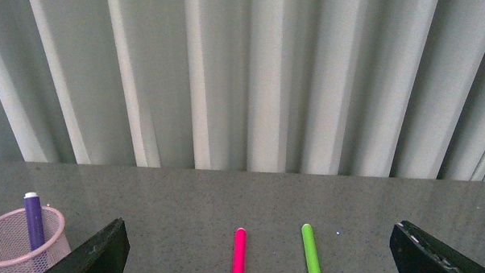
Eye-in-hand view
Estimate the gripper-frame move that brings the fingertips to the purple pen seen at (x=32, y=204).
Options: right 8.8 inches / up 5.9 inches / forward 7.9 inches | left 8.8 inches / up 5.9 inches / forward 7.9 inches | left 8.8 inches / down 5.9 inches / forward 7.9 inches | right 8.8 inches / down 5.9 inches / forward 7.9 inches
left 8.8 inches / down 5.9 inches / forward 7.9 inches

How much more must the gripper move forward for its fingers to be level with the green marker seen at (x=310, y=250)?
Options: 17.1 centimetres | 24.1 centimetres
24.1 centimetres

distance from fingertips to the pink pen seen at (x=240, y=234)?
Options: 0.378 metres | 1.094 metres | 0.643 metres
0.378 metres

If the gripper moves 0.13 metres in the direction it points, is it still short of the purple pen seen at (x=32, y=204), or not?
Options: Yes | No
Yes

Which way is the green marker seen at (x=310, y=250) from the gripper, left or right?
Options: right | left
right

